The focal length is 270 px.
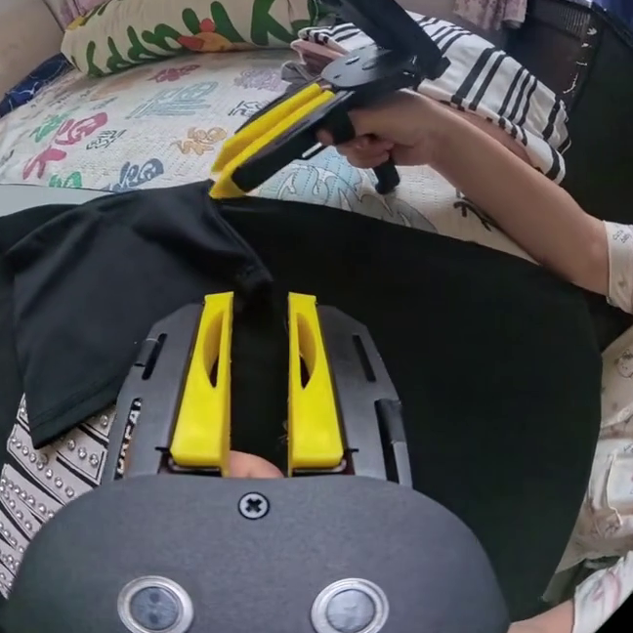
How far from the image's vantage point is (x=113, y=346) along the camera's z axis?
7.30 inches

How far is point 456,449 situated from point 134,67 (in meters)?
1.272

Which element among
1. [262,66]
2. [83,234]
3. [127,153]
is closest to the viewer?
[83,234]

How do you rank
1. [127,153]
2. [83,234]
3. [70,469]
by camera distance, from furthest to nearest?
1. [127,153]
2. [83,234]
3. [70,469]

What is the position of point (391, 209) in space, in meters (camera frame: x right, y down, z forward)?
(0.087, -0.117, 0.290)

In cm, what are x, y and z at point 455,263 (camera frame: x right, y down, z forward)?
(13.6, -4.8, 24.9)

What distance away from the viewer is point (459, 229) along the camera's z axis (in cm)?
28.6

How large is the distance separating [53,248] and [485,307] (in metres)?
0.468

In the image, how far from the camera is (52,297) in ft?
0.638

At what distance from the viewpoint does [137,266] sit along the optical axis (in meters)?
0.213

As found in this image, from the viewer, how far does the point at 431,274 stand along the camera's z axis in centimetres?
24.1

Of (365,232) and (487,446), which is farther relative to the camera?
(365,232)

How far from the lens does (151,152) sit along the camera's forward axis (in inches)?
12.57

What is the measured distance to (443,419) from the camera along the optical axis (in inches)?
7.57

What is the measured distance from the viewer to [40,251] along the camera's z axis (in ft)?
0.698

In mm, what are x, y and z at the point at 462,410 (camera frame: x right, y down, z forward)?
(115, 74, 196)

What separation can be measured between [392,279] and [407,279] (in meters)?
0.015

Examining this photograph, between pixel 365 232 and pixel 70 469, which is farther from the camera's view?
pixel 365 232

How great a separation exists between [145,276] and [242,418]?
150 mm

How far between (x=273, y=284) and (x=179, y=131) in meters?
0.357

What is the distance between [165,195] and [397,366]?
0.912ft

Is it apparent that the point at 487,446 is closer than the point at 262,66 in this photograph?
Yes

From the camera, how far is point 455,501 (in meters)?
0.169
